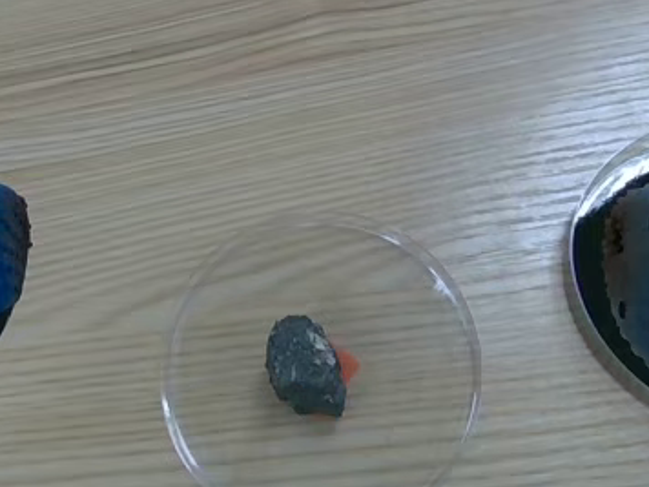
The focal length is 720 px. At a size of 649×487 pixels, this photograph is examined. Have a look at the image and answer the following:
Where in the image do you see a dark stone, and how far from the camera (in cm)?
(303,363), 19.2 cm

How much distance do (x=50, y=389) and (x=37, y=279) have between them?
0.037 meters

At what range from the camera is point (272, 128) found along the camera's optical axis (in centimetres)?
24.0

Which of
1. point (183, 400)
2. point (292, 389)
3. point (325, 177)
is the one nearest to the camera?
point (292, 389)

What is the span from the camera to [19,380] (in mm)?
218

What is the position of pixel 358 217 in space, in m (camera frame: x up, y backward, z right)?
(0.008, -0.226, 0.010)

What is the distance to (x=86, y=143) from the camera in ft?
0.809

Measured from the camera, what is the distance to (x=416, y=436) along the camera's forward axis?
20.1cm

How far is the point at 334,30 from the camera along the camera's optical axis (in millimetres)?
252

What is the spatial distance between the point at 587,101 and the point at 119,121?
156 mm

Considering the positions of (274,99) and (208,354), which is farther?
(274,99)

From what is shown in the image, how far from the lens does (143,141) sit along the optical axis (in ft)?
0.801

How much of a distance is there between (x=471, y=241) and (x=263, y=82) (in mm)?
89

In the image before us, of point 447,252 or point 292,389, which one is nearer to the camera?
point 292,389

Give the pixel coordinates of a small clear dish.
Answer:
(214, 449)

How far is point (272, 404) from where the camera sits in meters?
0.208

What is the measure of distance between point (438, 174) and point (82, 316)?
12.1cm

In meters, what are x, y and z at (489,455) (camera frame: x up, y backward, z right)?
(-0.056, -0.198, 0.043)

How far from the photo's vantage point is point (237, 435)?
0.206 metres
